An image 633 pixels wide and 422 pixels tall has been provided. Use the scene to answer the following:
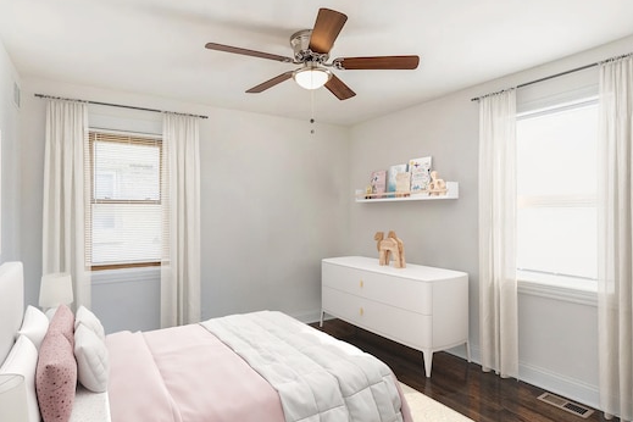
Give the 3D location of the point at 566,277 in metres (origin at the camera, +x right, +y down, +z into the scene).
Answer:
(1.99, 0.53, 3.14)

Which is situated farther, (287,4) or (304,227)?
(304,227)

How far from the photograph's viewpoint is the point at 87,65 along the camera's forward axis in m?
3.12

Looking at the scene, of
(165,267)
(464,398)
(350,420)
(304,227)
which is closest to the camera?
(350,420)

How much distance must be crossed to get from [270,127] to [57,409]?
12.4 ft

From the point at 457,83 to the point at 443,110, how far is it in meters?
0.42

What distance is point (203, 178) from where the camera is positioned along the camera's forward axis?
14.0 ft

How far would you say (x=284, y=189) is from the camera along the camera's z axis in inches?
191

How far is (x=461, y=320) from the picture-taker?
3.54 m

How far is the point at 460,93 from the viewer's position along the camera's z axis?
150 inches

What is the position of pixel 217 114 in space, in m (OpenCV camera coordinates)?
(-1.12, -1.09, 4.37)

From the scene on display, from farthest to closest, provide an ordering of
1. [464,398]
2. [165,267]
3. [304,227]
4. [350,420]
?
[304,227] → [165,267] → [464,398] → [350,420]

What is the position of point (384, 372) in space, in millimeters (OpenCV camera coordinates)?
(392, 931, 2239)

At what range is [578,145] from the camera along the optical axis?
3.06 meters

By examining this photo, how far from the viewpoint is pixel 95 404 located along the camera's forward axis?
1625mm

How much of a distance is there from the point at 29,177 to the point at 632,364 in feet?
16.1

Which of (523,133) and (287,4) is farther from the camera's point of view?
(523,133)

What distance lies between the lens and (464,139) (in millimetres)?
3783

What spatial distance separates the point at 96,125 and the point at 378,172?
10.0 ft

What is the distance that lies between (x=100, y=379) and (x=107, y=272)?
2.30m

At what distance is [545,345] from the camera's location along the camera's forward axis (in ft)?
10.4

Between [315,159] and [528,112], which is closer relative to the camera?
[528,112]

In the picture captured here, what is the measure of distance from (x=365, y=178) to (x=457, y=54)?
2.27m
